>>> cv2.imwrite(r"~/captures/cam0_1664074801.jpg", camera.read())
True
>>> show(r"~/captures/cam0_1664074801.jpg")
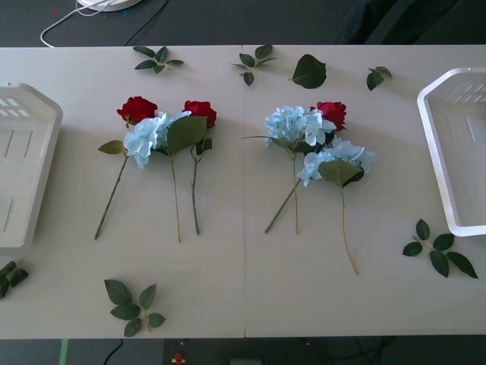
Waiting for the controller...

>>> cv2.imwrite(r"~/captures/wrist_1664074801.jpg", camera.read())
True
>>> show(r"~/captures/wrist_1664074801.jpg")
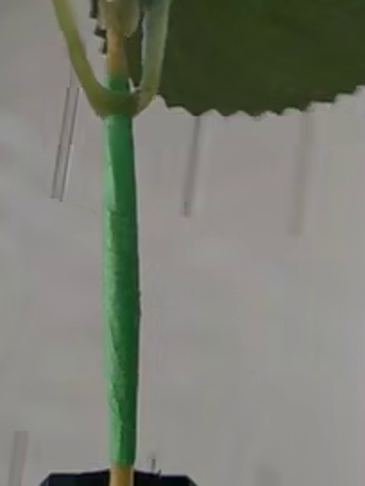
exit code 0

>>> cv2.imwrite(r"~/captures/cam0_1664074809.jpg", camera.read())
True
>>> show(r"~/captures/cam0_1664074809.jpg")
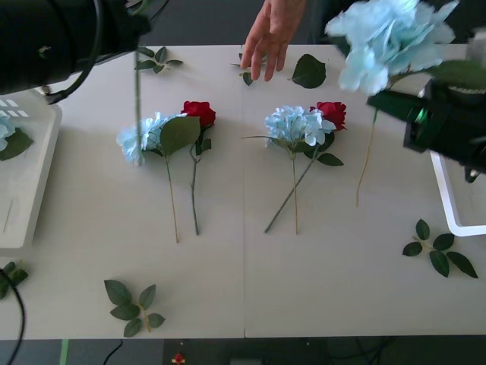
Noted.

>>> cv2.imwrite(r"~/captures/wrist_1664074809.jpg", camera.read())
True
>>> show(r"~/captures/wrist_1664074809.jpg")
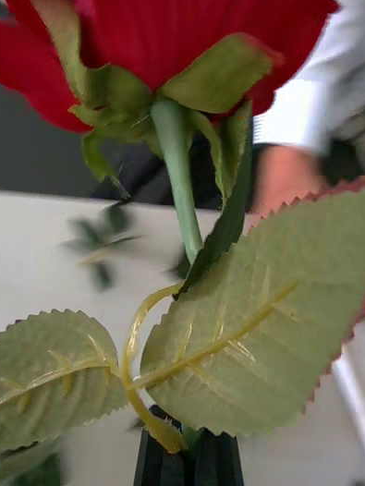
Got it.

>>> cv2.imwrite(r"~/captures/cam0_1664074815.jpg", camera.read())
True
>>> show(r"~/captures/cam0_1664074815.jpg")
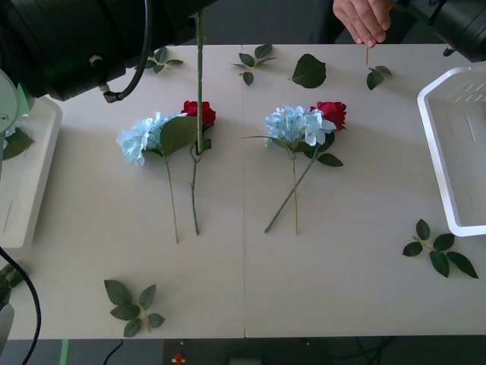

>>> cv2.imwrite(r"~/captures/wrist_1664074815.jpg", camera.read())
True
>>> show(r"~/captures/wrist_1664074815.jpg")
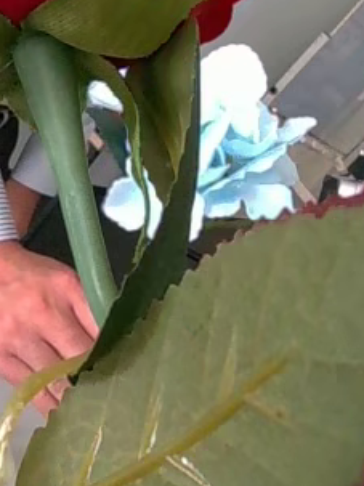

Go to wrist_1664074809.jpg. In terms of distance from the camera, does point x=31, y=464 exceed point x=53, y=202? no
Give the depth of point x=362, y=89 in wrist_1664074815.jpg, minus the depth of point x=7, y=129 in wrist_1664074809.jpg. 315.5 cm
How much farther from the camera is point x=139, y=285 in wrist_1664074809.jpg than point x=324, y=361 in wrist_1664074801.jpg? 21.9 cm
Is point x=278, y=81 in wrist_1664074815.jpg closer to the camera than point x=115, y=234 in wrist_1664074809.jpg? no
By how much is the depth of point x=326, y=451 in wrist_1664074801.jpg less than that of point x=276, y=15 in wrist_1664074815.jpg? 296.9 cm
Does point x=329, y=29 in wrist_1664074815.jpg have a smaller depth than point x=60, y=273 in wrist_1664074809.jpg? no
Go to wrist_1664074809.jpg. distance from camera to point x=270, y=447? around 53.5 cm
